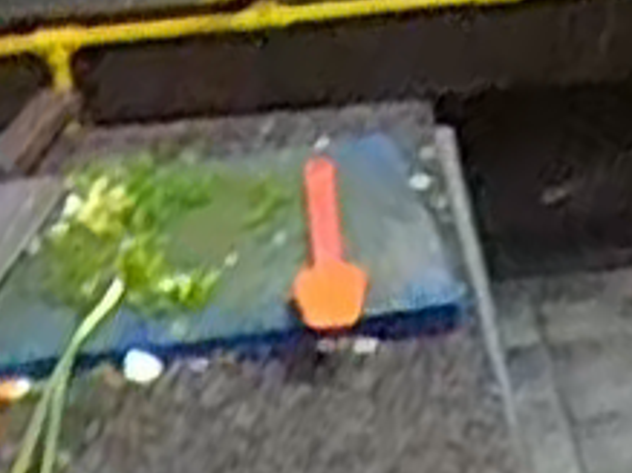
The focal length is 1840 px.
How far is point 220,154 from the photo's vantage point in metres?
1.261

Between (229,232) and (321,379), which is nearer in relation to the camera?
(321,379)

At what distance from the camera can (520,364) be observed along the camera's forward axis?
2876 millimetres

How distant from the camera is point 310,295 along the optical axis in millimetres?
1059

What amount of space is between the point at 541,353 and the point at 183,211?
175.9cm

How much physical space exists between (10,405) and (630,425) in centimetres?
183.5

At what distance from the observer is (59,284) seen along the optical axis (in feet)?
3.582

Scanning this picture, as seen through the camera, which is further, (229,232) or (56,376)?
(229,232)

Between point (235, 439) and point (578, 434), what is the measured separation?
1.832m

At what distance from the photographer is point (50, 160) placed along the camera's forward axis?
4.033 feet

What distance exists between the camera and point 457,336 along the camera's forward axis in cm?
106.0

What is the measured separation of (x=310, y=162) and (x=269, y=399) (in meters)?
0.261

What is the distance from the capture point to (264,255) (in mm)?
1168

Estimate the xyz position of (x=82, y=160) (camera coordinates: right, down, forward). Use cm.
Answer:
(-15.7, -5.1, 122.7)

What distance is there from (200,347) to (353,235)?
11.6cm

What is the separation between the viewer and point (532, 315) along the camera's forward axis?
9.580ft

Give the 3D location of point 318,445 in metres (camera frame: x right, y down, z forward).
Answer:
(0.001, 0.111, 0.982)

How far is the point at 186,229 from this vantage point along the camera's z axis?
3.783 feet

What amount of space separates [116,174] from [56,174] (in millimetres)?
44

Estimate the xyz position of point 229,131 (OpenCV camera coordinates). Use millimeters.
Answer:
(-61, -75, 1303)
